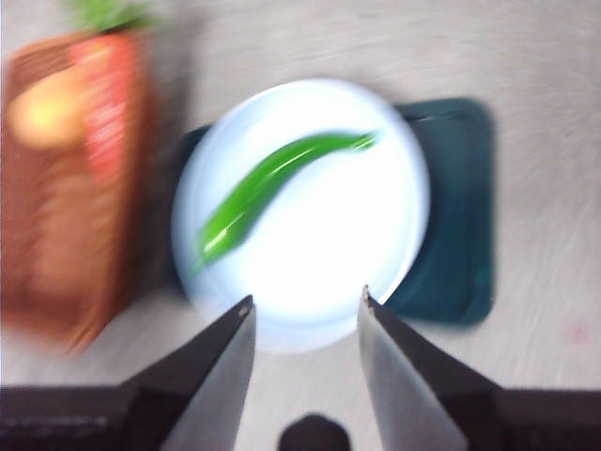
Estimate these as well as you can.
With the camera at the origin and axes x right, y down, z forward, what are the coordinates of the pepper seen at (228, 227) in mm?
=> [-61, 3, 323]
